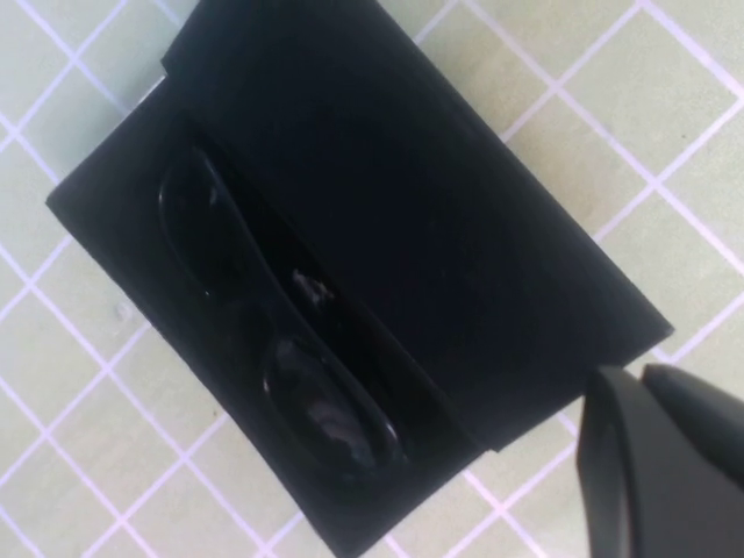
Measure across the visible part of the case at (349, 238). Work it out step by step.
True span ≈ 13.3 cm
Edges: (192, 369), (487, 125)
Span in the image = sqrt((487 - 192)^2 + (369 - 125)^2) = 383 px
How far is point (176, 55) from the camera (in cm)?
24.2
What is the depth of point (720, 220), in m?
0.25
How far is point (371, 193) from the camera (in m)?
0.23
